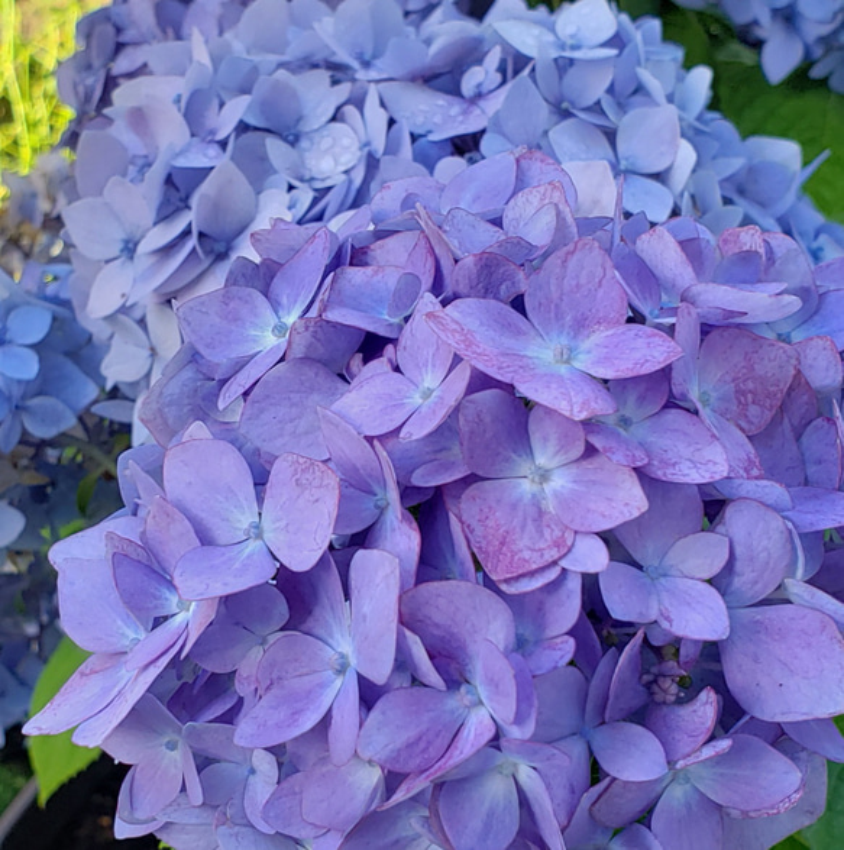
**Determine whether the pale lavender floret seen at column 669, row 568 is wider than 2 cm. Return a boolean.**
true

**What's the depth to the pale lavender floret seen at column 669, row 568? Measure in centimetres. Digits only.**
32.1

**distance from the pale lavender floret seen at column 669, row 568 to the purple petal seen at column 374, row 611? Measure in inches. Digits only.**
2.5

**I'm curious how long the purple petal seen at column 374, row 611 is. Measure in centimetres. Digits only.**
2.6

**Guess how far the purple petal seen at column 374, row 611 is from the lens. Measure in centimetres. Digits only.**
30.0

